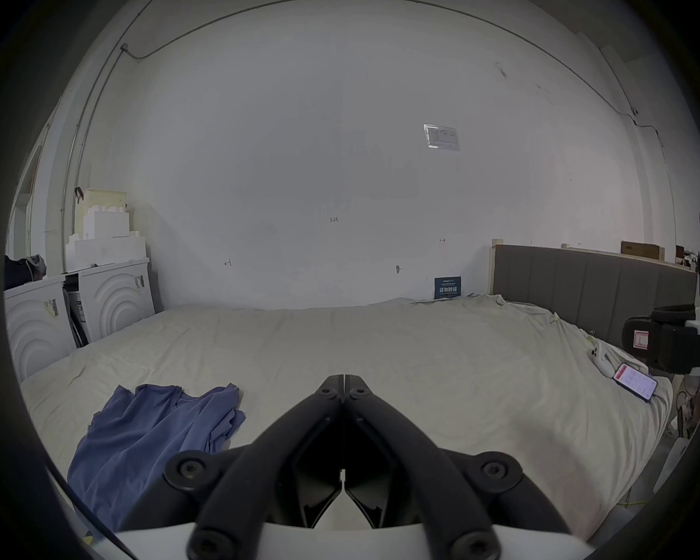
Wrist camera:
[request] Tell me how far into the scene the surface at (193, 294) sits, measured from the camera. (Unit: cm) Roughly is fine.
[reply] 119 centimetres
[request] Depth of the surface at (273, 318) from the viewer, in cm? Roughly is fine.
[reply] 96 centimetres
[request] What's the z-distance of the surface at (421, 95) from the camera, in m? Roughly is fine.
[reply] 1.02 metres
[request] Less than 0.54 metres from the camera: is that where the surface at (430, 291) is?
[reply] No
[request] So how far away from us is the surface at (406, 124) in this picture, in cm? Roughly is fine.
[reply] 106 centimetres
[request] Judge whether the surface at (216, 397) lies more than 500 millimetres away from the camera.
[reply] No
